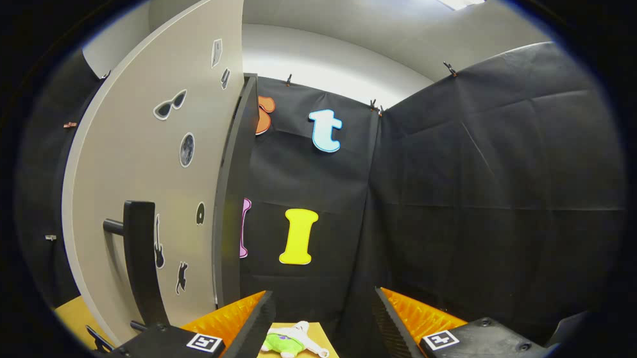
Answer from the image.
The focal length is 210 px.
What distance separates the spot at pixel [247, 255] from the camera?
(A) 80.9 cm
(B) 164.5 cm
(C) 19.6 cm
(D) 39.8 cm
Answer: A
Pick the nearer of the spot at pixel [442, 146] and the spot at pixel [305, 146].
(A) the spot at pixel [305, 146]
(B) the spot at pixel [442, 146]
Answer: B
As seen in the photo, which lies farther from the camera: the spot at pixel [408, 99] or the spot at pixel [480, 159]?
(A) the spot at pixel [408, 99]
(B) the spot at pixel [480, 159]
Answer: A
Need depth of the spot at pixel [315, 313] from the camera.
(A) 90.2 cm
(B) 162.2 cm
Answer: A
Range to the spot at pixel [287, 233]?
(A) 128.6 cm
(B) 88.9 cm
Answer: B
